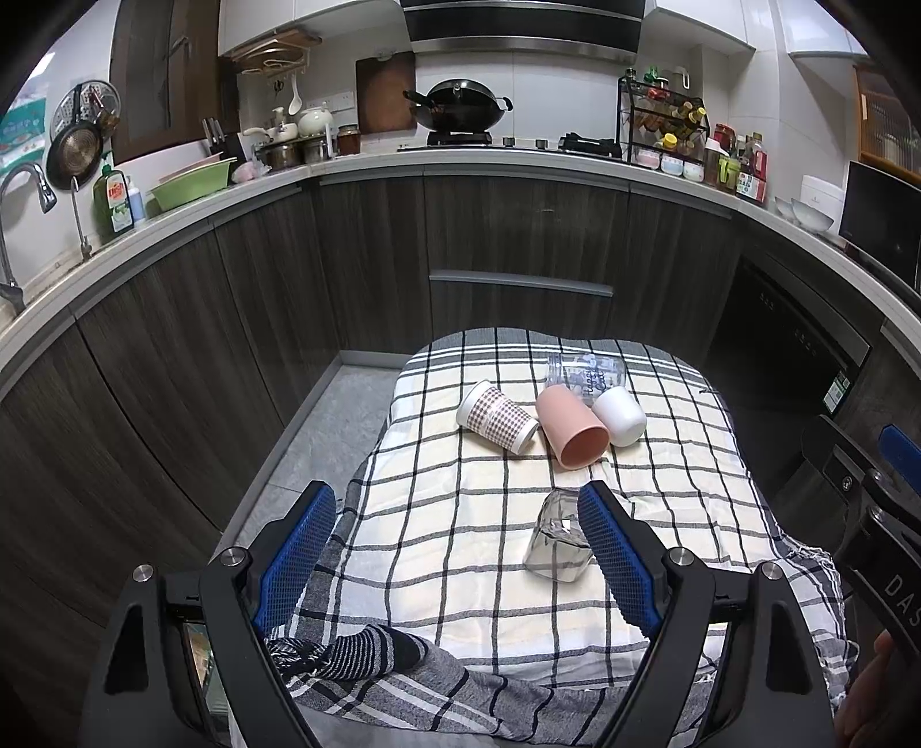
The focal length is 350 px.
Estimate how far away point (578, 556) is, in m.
0.28
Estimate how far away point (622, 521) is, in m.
0.09
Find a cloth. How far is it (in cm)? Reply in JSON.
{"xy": [423, 554], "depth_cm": 35.3}
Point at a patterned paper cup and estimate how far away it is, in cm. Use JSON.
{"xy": [484, 411], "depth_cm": 44.6}
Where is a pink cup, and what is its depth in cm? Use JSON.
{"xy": [586, 442], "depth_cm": 44.3}
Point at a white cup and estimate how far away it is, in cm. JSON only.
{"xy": [615, 406], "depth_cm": 44.5}
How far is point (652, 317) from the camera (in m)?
1.02
